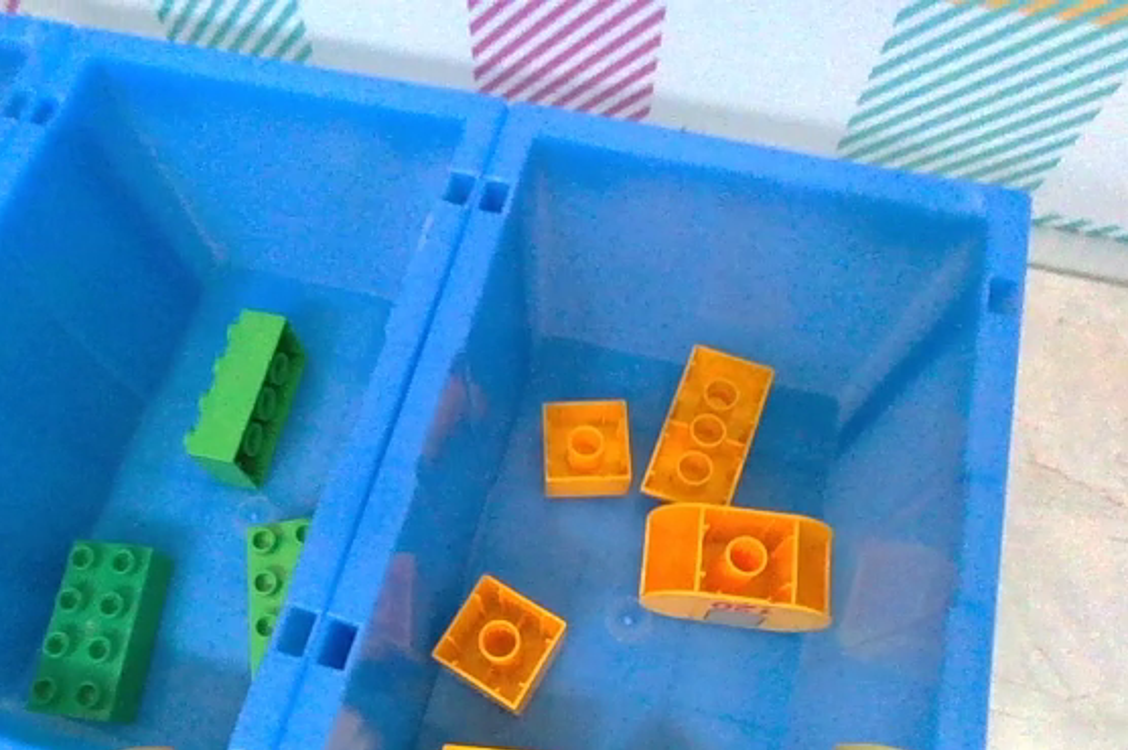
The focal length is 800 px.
1. Is the green lego at (96, 653) farther from the left or right edge of the photo?
right
2. Seen through the back of a slide of this image, which side holds the green lego at (96, 653), left or right?
right
